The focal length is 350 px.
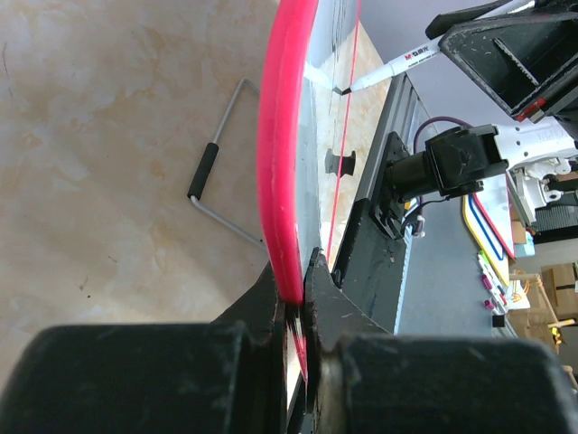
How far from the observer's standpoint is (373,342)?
33 mm

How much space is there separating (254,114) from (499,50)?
0.213m

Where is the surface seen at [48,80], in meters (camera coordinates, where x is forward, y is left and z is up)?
(0.215, 0.151, 0.085)

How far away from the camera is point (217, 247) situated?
0.925ft

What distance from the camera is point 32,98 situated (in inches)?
8.13

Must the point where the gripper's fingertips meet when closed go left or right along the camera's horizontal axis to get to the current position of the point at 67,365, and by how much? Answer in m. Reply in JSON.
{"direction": "left", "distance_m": 0.022}

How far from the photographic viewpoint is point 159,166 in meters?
0.259

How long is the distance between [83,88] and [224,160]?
0.380 ft

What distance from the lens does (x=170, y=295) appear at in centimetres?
24.4

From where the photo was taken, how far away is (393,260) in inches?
19.44

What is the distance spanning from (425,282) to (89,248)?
498 mm

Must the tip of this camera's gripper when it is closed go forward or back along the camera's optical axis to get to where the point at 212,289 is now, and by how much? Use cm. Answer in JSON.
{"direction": "forward", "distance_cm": 12.1}

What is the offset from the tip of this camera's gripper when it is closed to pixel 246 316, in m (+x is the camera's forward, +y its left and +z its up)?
(-0.066, 0.012, -0.004)

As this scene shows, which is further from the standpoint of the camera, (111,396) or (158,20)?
(158,20)

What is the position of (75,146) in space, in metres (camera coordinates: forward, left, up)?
(0.218, 0.136, 0.045)

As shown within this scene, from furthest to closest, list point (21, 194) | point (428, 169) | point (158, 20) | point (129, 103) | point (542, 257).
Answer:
1. point (542, 257)
2. point (428, 169)
3. point (158, 20)
4. point (129, 103)
5. point (21, 194)

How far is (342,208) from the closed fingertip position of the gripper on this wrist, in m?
0.297

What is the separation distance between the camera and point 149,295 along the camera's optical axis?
23.3 cm

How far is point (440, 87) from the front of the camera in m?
0.748

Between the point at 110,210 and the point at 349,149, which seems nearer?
the point at 110,210

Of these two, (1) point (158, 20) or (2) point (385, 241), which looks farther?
(2) point (385, 241)

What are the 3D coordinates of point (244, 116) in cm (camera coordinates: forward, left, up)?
(33.9, 4.7, 9.7)

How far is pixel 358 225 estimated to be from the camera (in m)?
0.450

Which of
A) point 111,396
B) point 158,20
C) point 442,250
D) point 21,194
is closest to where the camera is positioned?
point 111,396

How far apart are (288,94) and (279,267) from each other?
0.040 meters

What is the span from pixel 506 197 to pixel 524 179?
35.7 cm
